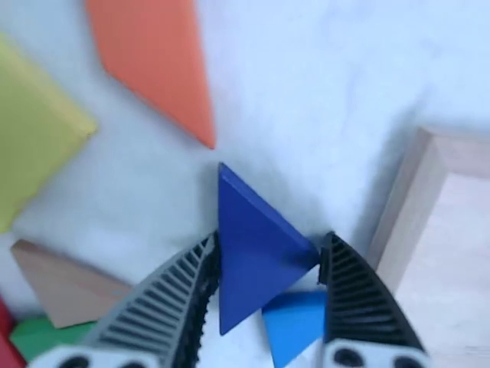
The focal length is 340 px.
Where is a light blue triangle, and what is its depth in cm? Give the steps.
Position in the image: (295, 326)
Opposite edges: (291, 292), (304, 350)
Apparent size = √((304 − 291)² + (350 − 292)²) = 59 px
Real size ≈ 2.3 cm
Distance = focal length × real size / apparent size = 340 × 2.3 / 59 = 13.3 cm
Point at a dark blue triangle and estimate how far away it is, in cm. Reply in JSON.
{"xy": [256, 245], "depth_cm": 10.6}
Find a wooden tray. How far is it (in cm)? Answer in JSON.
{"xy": [406, 199], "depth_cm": 10.6}
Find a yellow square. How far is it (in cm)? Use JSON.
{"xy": [31, 123], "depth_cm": 9.1}
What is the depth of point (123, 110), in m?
0.10
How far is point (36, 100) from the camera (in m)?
0.09
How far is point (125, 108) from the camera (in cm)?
9.8
